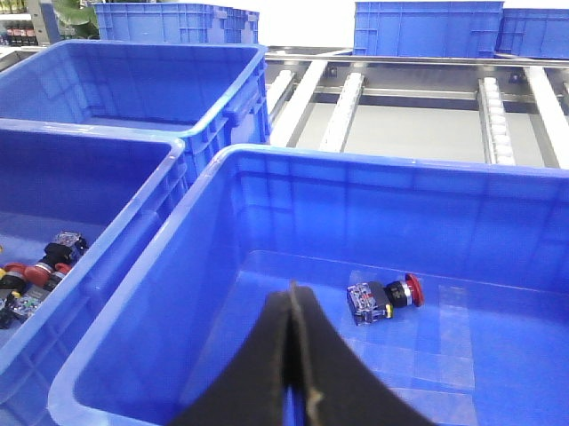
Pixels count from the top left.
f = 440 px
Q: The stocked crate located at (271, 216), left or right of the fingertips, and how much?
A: Best guess: 0.7 inches to the left.
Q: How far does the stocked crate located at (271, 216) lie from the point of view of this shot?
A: Around 21.3 inches.
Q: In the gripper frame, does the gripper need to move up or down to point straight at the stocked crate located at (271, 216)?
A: Go down.
